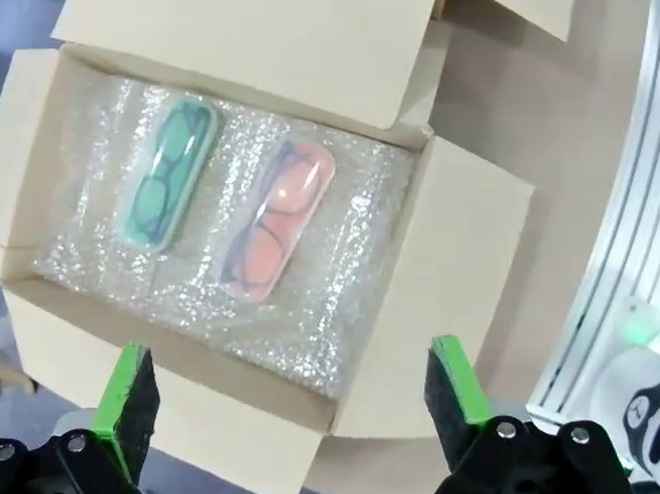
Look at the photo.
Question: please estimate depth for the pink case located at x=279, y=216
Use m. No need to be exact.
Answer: Around 0.48 metres.

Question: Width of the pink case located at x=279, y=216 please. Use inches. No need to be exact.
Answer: Around 2 inches.

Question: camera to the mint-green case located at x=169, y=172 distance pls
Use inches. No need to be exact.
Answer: Around 19 inches.

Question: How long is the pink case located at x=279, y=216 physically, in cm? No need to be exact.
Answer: Around 17 centimetres.

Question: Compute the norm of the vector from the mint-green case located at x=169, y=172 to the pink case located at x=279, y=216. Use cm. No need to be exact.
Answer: Around 12 centimetres.

